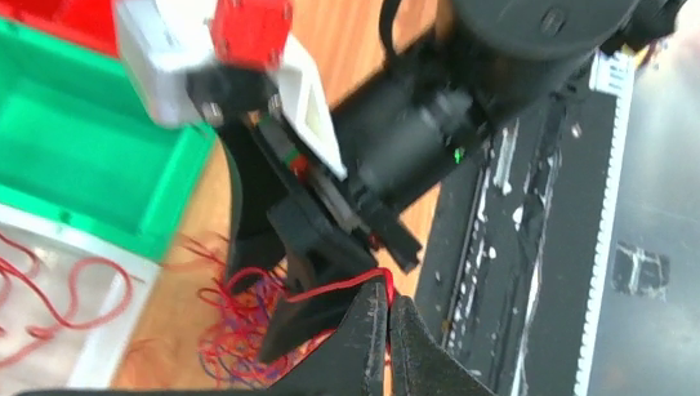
What's the as-the-crow-flies distance from point 650,13 to point 429,133 in inches? A rough figure will do.
4

From where this photo was taken, how far away is point 650,13 in inches? A rough figure will do.
9

Can you estimate how far point 290,63 is from point 511,243 in inches? A rough figure will do.
14

Let me know the depth of point 511,243. (Unit: inches) A rough figure will do.
19

Compute the depth of point 404,39 in camera coordinates. (Unit: inches) A rough figure will do.
21

